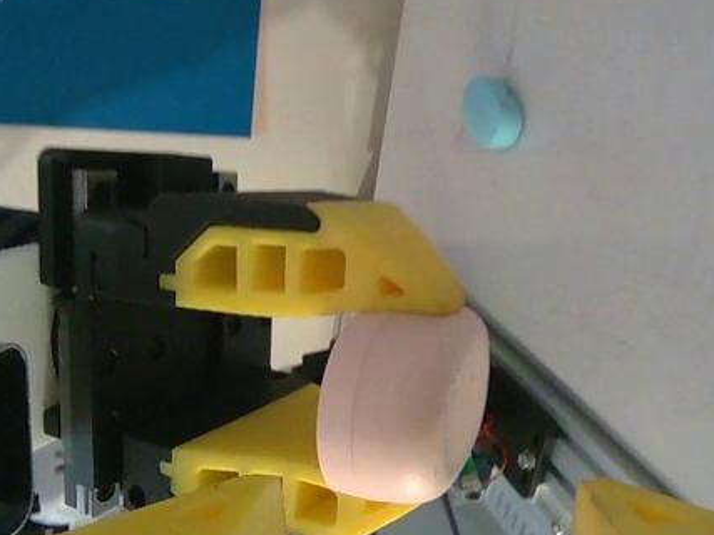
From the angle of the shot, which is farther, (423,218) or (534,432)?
(423,218)

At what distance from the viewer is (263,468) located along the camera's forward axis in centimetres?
15.3

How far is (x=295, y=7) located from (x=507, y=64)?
0.894 ft

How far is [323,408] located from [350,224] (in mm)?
39

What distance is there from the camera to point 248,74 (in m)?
0.68

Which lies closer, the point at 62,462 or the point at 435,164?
the point at 62,462

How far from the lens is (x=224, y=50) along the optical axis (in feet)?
2.17

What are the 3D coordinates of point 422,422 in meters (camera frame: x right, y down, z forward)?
(0.013, 0.029, 0.124)

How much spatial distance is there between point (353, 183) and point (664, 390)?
1.584 ft

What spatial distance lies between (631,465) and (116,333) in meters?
0.33

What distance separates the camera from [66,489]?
176mm

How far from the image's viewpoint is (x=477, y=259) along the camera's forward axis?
53.8 cm

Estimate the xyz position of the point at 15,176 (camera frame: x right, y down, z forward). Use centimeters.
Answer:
(-32.0, -8.6, 64.6)

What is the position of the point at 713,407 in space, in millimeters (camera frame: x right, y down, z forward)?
(188, 74, 329)

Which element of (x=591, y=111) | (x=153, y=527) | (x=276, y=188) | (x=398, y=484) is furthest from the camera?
(x=276, y=188)

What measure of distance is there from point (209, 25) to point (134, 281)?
55.3 centimetres

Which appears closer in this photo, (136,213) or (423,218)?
(136,213)

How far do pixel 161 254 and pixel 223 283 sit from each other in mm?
15

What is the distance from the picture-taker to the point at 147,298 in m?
0.15

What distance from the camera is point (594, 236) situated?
0.41 m

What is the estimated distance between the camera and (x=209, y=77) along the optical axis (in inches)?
26.25

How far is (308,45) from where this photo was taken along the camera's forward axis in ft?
2.26

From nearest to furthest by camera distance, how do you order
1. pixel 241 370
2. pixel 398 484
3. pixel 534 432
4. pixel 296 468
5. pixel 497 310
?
pixel 398 484 → pixel 296 468 → pixel 241 370 → pixel 534 432 → pixel 497 310
